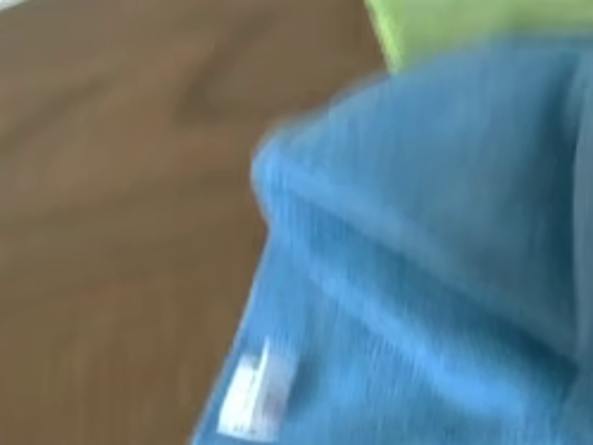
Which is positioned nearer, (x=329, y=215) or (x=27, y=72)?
(x=329, y=215)

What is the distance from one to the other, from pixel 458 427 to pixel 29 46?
249 mm

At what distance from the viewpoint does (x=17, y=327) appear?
0.286 metres

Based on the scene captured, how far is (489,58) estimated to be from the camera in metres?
0.199

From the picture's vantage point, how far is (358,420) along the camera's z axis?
0.704ft

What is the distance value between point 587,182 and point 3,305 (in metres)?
0.215

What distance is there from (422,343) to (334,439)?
0.039m

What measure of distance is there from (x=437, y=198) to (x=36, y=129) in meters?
0.194

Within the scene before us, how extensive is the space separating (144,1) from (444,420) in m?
0.214

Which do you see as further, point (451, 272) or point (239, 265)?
point (239, 265)

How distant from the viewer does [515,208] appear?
182 millimetres

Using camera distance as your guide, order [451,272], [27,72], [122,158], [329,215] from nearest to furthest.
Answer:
[451,272], [329,215], [122,158], [27,72]

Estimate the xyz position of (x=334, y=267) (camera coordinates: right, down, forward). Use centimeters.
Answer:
(1.1, 1.2, 21.1)

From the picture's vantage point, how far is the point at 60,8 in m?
0.344

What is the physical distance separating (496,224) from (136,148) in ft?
0.516

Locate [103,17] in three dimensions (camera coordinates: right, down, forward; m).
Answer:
(-0.081, -0.087, 0.330)

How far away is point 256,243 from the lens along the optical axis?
257 millimetres

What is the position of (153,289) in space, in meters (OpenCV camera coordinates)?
(-0.047, 0.022, 0.267)

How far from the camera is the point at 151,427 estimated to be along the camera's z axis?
0.817 feet

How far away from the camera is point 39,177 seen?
0.310 meters

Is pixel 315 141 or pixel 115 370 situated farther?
pixel 115 370

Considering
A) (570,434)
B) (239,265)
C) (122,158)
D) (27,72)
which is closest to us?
(570,434)

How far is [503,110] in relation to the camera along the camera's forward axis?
0.192 meters
